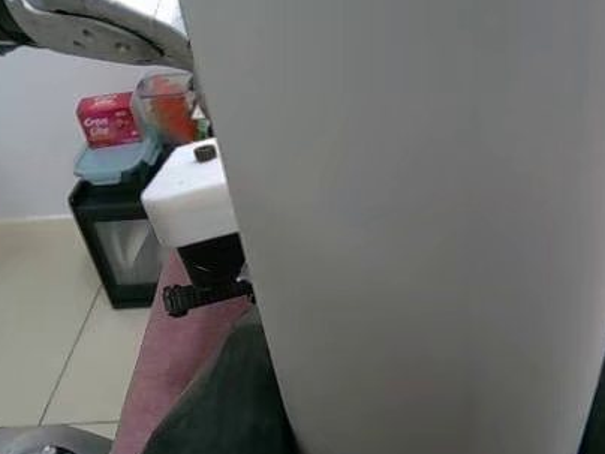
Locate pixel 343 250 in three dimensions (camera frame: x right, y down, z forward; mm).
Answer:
(4, 2, 52)

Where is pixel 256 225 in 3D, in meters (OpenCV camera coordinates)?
(-0.004, 0.000, 0.057)

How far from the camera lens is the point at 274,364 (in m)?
0.07

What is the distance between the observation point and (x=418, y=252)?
5.1cm

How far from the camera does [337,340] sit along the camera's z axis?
0.182ft

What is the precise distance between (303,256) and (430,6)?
23 millimetres

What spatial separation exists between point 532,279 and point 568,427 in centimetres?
1.9

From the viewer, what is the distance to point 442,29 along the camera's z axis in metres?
0.05

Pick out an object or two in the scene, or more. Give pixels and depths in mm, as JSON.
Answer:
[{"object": "leg", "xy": [450, 201], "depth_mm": 50}]

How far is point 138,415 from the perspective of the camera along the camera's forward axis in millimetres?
252

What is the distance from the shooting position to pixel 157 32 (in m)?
0.23

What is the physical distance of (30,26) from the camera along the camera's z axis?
245 mm

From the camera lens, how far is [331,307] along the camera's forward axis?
0.179 ft

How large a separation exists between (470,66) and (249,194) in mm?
22

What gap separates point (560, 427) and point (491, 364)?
1.3cm
